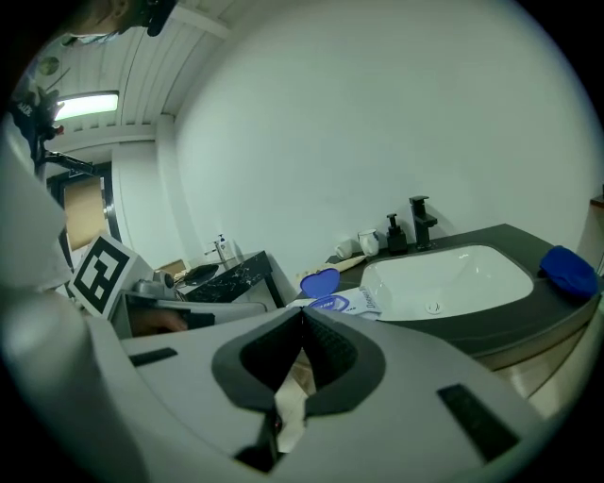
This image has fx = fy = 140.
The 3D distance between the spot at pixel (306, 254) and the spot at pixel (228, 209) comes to 65.7 cm.
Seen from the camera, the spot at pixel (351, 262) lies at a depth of 48.9 cm.
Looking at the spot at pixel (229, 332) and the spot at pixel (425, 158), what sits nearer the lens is the spot at pixel (229, 332).
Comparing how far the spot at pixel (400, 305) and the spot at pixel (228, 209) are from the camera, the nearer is the spot at pixel (400, 305).
